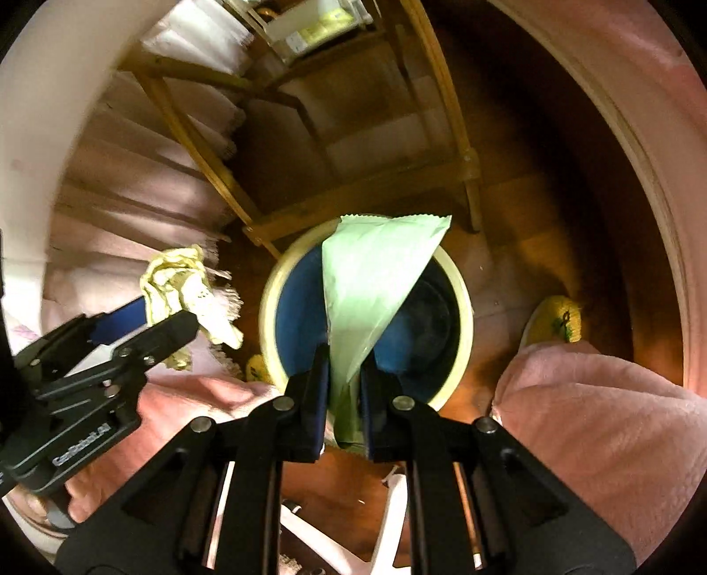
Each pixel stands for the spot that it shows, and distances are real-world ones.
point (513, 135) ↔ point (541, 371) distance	47.3cm
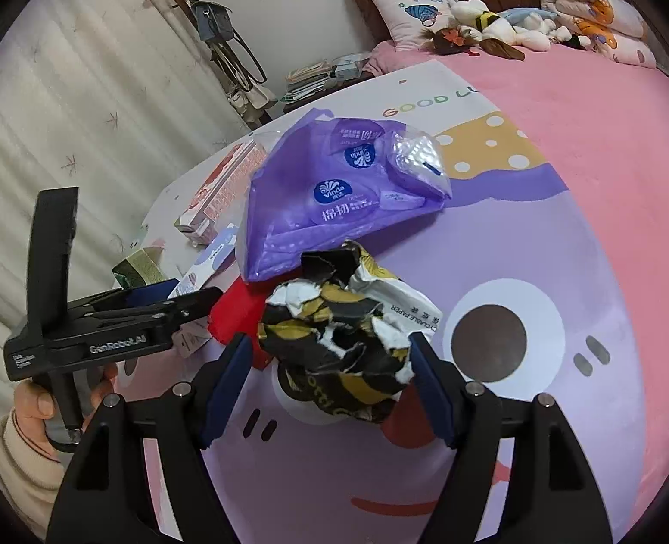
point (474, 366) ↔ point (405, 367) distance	4.3cm
